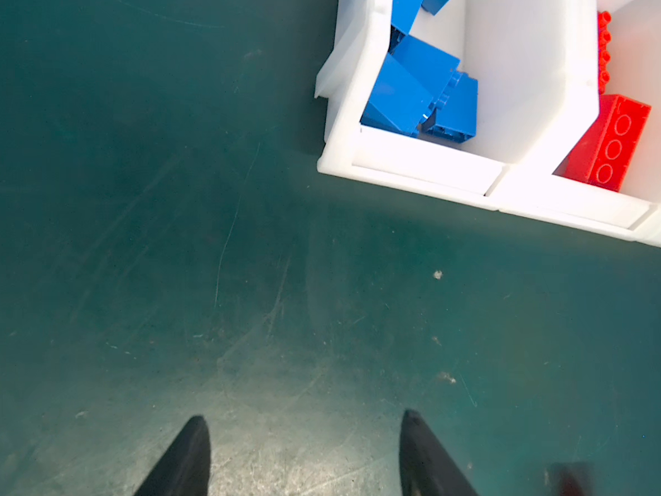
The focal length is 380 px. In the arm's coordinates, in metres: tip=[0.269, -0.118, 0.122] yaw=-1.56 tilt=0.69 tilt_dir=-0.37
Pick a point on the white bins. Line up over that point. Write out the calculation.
White bins: pixel (423, 171)
Going straight down, the gripper lands at: (238, 340)
Error right in the picture ≈ 0.092 m
Error up in the picture ≈ 0.083 m
Picture right, in the arm's axes = (cos(yaw), sin(yaw)) = (cos(-1.56), sin(-1.56)) = (0.011, -1.000)
Picture up, in the arm's axes = (-sin(yaw), cos(yaw)) = (1.000, 0.011)
Move = error right * picture right + error up * picture up = 0.092 * (0.011, -1.000) + 0.083 * (1.000, 0.011) = (0.084, -0.091) m
Goal = tip + move = (0.269, -0.118) + (0.084, -0.091) = (0.353, -0.209) m
Length of the move = sqrt(0.084^2 + (-0.091)^2) = 0.124 m
Lined up before the move (within 0.02 m)? 0.124 >= 0.02, so no
